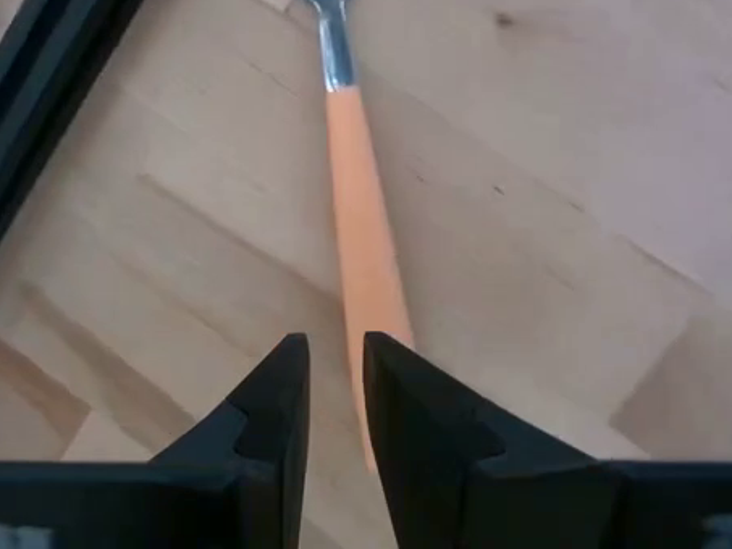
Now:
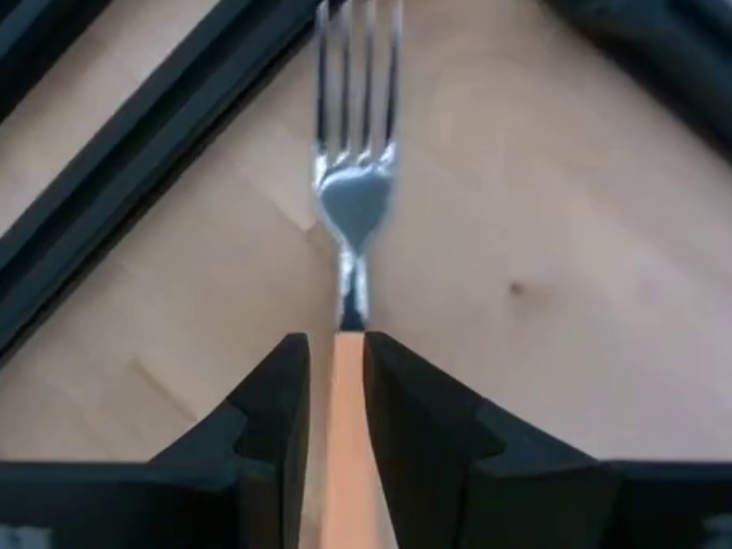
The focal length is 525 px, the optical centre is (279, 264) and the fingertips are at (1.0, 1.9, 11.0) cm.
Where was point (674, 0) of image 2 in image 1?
out of view
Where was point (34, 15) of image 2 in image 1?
out of view
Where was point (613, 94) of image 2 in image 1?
out of view
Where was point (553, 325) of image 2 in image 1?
[548, 49]
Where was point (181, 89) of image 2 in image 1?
out of view
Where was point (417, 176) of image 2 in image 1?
out of view
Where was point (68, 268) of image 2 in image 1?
[52, 92]
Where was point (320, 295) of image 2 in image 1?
[308, 69]
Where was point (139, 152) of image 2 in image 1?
out of view
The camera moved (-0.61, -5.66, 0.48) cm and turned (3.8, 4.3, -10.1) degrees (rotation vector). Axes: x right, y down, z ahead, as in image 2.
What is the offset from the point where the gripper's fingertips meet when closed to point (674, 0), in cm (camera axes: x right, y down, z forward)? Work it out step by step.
In image 1: out of view, so can't triangulate
Estimated depth ~ 13.6 cm
Right of the camera ~ 10.4 cm
Down from the camera ~ -6.9 cm
From the fingertips = (right, down, depth) - fingertips = (10.4, -6.9, 13.6) - (1.0, 1.9, 11.0) = (9.4, -8.8, 2.6) cm
Would closing now pinch that exact spot? no
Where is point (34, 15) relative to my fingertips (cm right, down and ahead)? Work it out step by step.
In image 1: out of view, so can't triangulate
Estimated depth ~ 14.6 cm
Right of the camera = (x - centre x) * depth / focal length = (34 - 279) * 14.6 / 525 = -6.8 cm
Down from the camera = (y - centre y) * depth / focal length = (15 - 264) * 14.6 / 525 = -6.9 cm
From the fingertips = (right, down, depth) - fingertips = (-6.8, -6.9, 14.6) - (1.0, 1.9, 11.0) = (-7.8, -8.8, 3.6) cm
Would closing now pinch that exact spot? no
